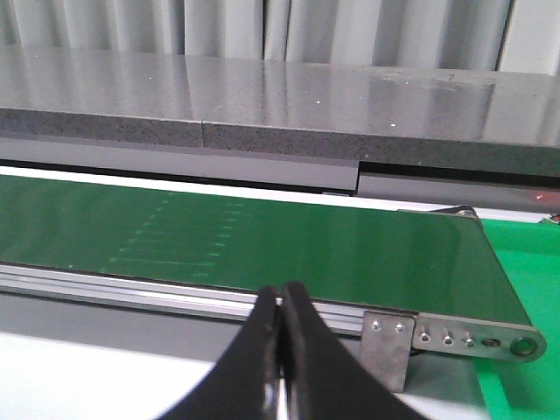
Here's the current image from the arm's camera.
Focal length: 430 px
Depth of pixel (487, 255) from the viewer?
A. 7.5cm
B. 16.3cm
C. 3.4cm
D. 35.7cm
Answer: D
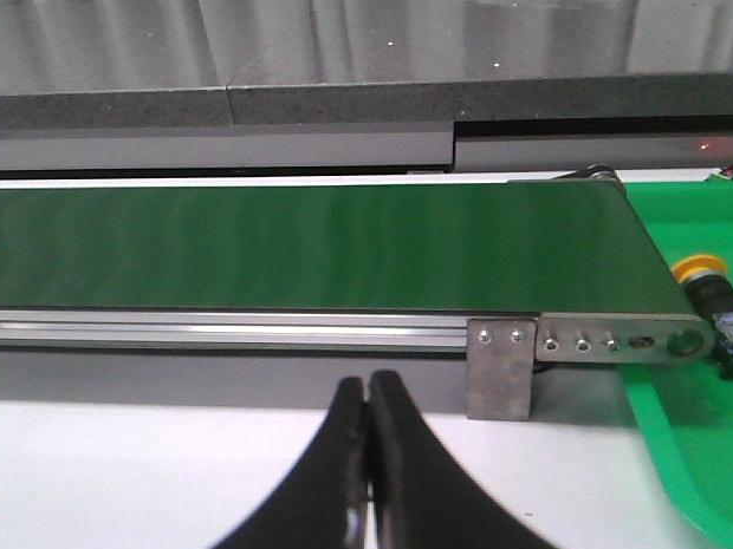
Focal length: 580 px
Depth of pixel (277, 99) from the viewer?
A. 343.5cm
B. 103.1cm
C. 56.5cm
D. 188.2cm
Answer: C
